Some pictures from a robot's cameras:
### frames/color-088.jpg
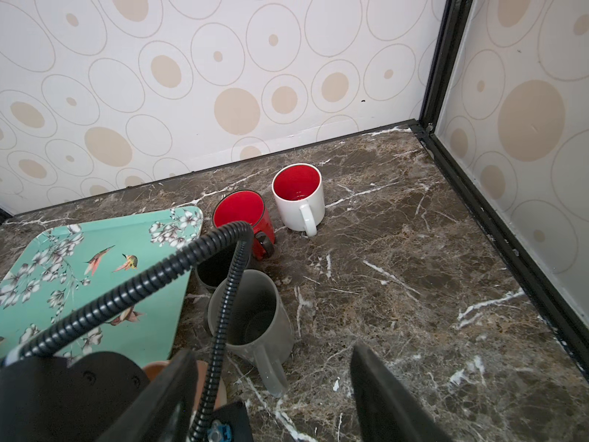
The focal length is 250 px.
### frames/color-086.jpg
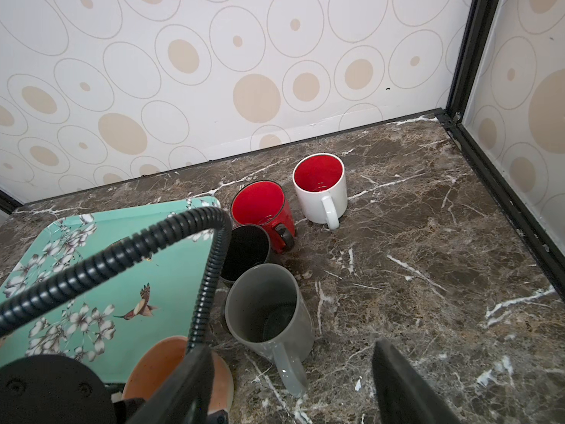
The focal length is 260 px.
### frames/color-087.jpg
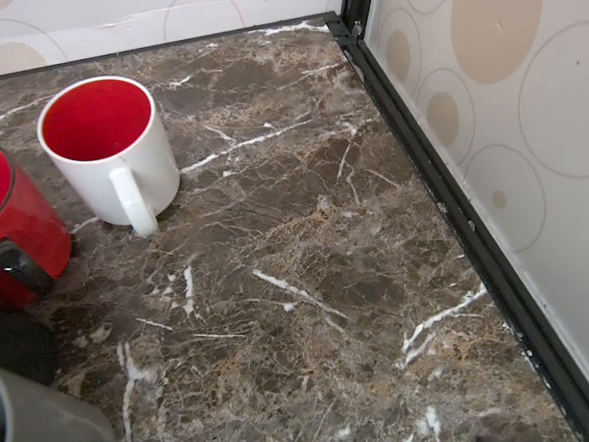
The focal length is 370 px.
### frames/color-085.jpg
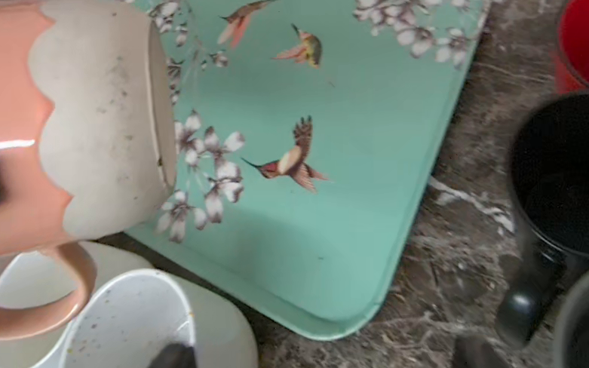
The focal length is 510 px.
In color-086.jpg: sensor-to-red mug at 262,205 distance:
444 millimetres
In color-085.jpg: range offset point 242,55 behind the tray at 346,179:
85 millimetres
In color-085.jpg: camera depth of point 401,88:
394 millimetres
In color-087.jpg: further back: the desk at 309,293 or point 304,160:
point 304,160
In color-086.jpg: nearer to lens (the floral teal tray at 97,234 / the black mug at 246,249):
the black mug
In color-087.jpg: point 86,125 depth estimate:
305 millimetres
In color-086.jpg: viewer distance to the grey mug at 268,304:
344 millimetres
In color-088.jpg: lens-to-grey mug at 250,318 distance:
351 millimetres
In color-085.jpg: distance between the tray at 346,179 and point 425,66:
106 millimetres
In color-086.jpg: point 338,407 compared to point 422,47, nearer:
point 338,407
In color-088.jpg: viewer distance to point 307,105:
561 millimetres
